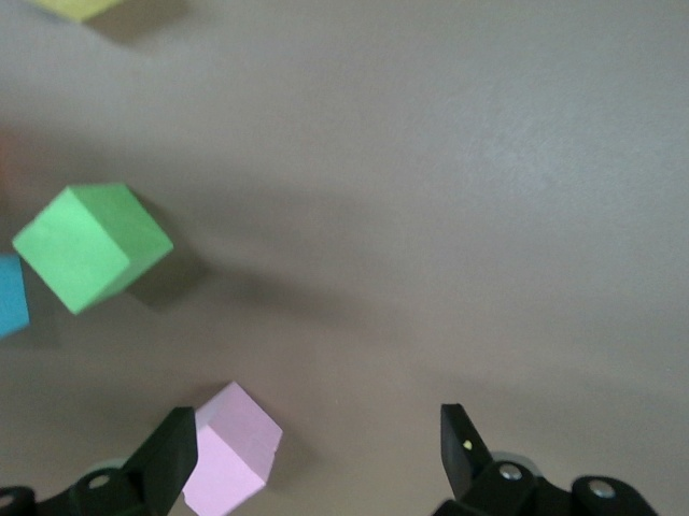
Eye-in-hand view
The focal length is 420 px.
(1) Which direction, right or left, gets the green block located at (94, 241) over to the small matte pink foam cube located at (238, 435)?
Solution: Right
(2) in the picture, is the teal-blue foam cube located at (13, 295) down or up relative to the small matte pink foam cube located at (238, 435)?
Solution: Up
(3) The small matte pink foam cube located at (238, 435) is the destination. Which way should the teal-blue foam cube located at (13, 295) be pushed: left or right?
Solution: Right
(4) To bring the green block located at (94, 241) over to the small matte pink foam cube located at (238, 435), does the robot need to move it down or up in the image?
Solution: Down
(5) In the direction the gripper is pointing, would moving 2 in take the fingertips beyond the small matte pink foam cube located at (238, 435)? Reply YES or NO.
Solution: NO
